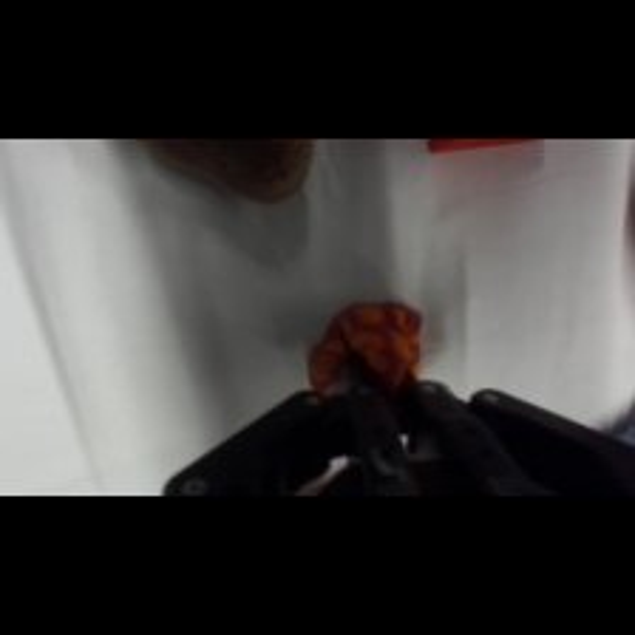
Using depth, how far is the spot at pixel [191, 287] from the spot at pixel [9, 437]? 11.6 cm
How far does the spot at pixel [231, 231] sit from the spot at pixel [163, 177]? 3.5 cm
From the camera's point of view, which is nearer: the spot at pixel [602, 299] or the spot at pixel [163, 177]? the spot at pixel [163, 177]
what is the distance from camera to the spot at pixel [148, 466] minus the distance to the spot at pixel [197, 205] 2.7 cm
